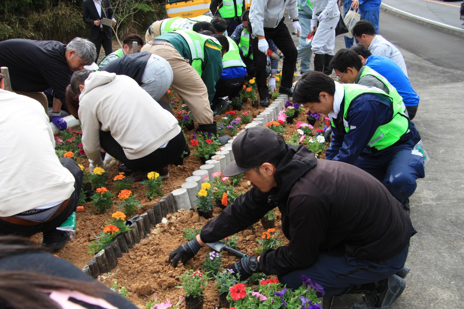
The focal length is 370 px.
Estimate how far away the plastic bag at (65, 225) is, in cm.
277.5
